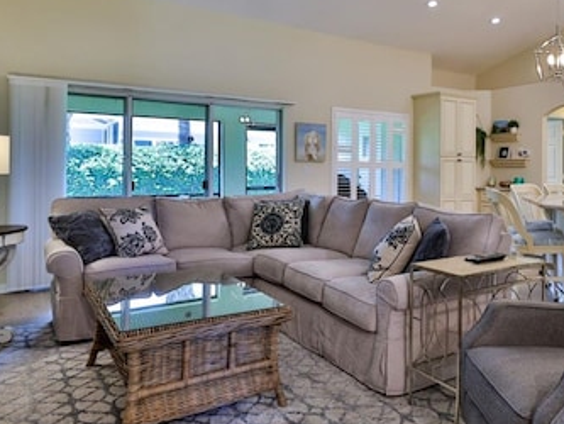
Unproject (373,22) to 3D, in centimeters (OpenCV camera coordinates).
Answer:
(126, -259, 629)

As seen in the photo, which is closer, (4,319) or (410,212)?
(410,212)

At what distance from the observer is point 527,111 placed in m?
7.33

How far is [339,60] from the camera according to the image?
22.0 ft

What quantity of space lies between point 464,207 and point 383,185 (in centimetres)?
136

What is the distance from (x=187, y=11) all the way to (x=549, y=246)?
468 centimetres

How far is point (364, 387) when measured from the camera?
2.66 m

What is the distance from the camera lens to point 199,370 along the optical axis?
8.00 feet

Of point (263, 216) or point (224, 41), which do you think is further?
point (224, 41)

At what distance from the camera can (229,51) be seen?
600cm

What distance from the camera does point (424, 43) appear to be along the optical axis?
6981 millimetres

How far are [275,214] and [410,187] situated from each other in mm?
3614

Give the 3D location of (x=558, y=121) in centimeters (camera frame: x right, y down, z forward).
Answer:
(494, -161, 778)

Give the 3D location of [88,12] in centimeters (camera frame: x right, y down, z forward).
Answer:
(-195, -209, 533)

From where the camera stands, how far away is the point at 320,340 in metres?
3.12

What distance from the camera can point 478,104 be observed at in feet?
25.8

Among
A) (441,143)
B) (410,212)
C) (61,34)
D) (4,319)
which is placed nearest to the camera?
(410,212)

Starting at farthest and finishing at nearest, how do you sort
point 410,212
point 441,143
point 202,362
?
point 441,143
point 410,212
point 202,362

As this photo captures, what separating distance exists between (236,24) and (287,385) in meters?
4.64

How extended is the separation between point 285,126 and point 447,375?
14.2 ft

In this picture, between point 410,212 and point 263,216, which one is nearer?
point 410,212

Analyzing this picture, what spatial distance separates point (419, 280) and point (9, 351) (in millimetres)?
2692

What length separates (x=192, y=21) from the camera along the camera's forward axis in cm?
576
